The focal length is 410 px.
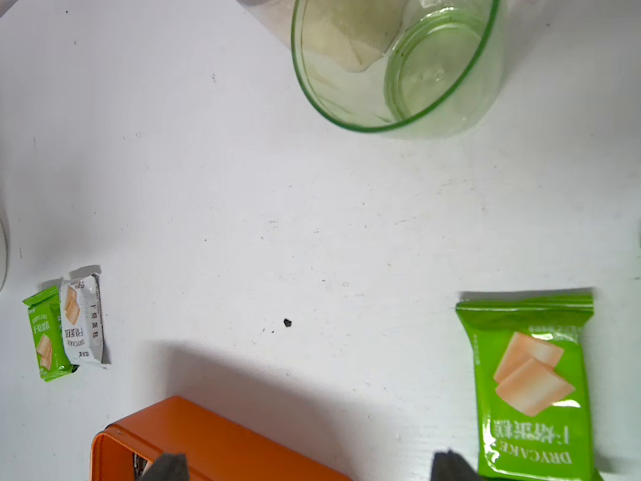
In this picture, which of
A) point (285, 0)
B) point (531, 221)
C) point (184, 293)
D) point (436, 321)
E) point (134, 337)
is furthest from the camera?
point (134, 337)

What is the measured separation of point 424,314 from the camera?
8.37 inches

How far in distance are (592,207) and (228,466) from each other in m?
0.22

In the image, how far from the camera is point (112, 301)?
349 mm

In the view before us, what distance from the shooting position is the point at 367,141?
225 millimetres

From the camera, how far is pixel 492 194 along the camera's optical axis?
195 millimetres

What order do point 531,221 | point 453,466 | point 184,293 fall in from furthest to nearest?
point 184,293 → point 531,221 → point 453,466

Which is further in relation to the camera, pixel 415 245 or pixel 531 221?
pixel 415 245

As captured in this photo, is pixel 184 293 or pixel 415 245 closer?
pixel 415 245

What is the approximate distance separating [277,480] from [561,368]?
0.15 meters

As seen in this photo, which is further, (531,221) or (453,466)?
(531,221)

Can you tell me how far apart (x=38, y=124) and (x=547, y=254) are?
464mm

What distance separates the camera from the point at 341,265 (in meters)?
0.24

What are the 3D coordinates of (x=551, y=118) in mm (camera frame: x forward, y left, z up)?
(182, -100, 49)

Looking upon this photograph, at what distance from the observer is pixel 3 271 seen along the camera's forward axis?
0.45 meters

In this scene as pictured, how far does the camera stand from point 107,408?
0.36 meters

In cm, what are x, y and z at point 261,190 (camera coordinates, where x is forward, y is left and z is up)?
(26.3, 3.9, 3.0)

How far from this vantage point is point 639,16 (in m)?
0.17

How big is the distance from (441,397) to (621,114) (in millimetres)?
142

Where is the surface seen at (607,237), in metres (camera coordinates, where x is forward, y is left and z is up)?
(0.174, -0.118, 0.001)

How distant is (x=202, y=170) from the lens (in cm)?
28.9

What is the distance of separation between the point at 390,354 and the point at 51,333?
334 mm

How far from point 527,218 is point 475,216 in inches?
0.86
